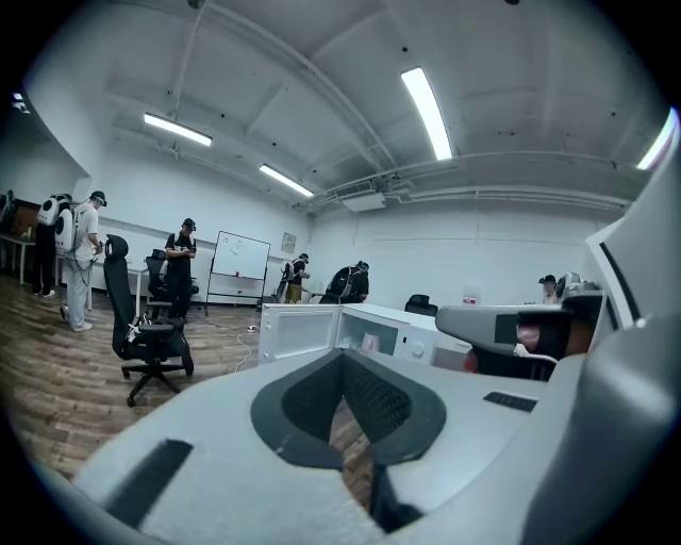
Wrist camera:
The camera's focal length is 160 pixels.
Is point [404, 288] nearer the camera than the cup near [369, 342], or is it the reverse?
The cup near [369, 342].
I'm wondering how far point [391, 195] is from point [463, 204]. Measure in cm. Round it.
143 centimetres.
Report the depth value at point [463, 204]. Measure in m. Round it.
2.52 metres.
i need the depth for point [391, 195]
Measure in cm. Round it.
288 centimetres.
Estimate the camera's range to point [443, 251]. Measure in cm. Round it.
267 centimetres.
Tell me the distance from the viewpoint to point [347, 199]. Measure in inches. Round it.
133 inches.
